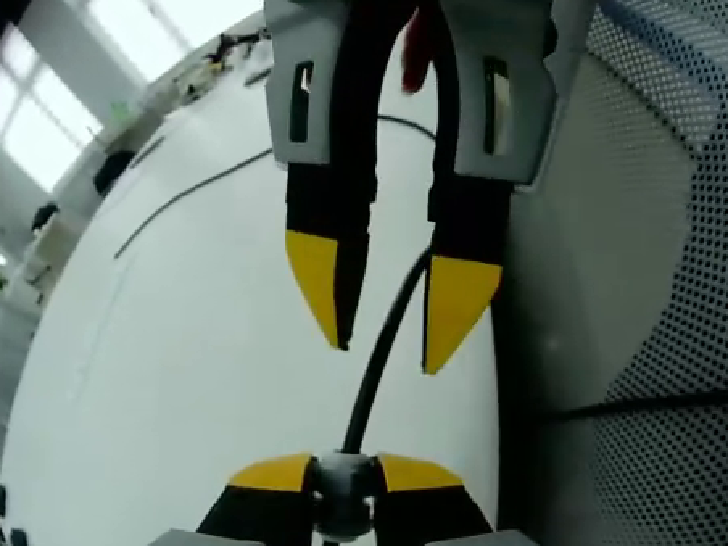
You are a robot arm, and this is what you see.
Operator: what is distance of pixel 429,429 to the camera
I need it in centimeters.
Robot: 19.4cm.
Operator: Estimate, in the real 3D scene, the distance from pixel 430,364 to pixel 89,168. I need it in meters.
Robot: 1.855m.
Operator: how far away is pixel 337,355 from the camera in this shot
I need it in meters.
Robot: 0.251m.
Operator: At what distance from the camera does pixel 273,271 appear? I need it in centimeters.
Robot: 33.4cm.
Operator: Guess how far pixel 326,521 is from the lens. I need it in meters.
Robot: 0.084m.
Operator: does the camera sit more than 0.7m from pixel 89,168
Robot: Yes.
